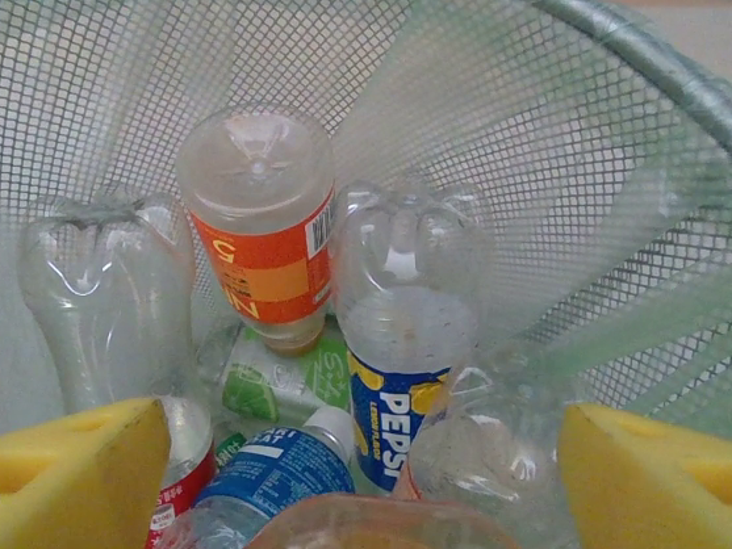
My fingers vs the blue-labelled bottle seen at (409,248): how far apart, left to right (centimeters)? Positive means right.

1.6

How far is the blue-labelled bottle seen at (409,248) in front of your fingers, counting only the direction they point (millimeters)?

93

